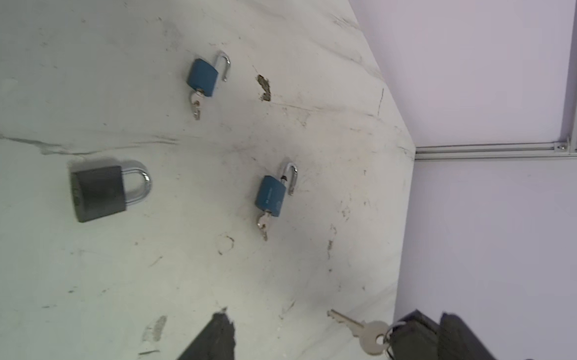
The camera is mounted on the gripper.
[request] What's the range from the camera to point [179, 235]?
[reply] Somewhere near 317 mm.
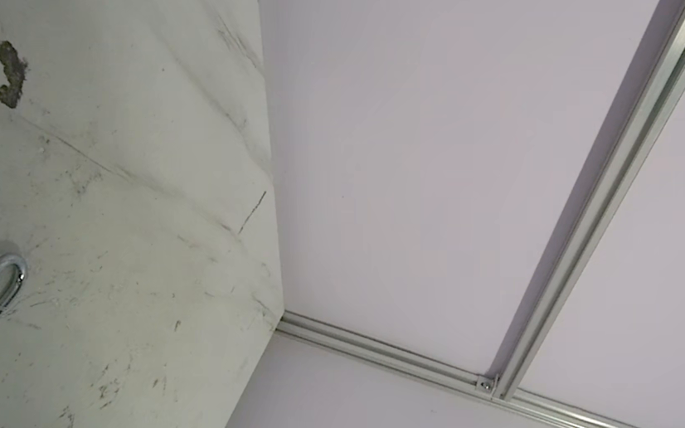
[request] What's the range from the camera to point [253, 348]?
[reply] Somewhere near 828 mm.
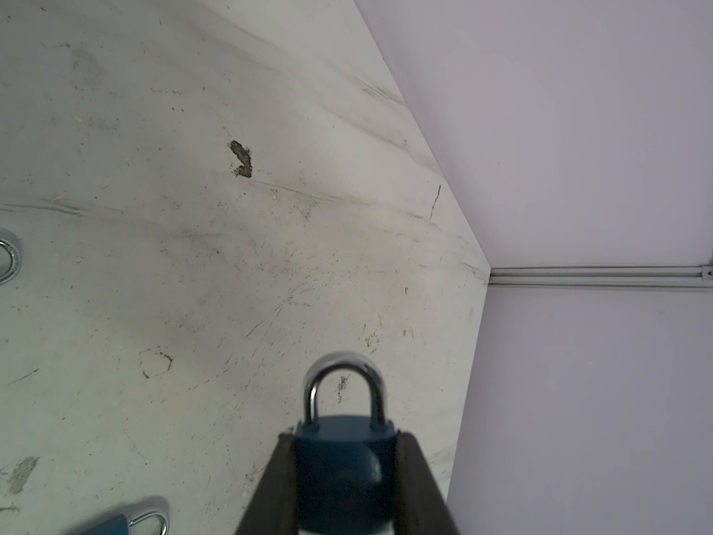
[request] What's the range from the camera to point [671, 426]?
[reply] Somewhere near 580 mm.
